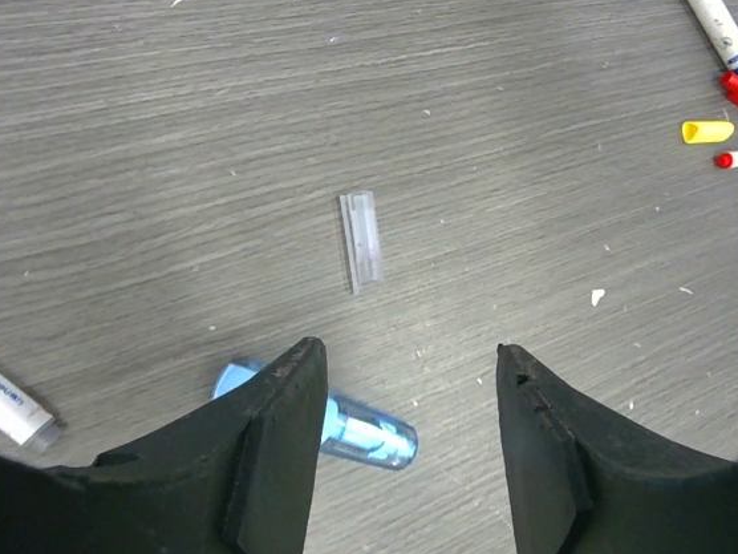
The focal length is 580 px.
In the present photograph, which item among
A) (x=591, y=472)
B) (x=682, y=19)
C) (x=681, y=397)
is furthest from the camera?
(x=682, y=19)

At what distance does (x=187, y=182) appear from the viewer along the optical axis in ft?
0.785

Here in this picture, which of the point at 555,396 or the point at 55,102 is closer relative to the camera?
the point at 555,396

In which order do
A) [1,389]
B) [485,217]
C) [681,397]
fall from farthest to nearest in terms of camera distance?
[681,397] > [485,217] > [1,389]

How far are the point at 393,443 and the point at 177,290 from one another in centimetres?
10.8

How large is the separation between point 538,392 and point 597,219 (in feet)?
0.747

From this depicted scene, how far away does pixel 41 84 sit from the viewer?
0.742ft

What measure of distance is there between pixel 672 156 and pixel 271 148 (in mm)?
230

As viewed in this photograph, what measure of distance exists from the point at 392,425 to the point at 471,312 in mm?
67

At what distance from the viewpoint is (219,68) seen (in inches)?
9.71

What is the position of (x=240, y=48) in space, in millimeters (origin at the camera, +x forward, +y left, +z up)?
(250, 54, 97)

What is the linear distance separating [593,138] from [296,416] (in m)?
0.257

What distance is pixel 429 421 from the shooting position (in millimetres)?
263

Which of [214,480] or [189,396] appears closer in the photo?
[214,480]

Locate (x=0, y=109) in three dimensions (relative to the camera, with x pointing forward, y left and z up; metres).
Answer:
(0.221, 0.134, 0.061)

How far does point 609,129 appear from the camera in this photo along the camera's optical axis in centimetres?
30.8

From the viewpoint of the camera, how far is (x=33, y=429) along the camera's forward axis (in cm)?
20.8

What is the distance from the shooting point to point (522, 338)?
0.281 metres

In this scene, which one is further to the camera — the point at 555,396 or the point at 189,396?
the point at 189,396

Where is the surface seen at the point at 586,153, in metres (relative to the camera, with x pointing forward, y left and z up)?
(0.302, -0.118, 0.067)

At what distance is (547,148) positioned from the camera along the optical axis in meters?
0.294

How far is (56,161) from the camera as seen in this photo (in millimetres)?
226

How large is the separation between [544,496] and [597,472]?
2.8 cm
